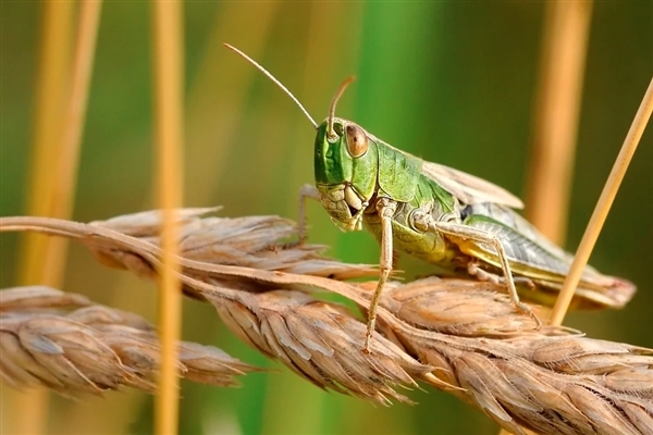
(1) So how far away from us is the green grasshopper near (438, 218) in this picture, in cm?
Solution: 4.3 cm.
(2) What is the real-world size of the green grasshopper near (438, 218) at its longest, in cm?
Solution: 2.0 cm.
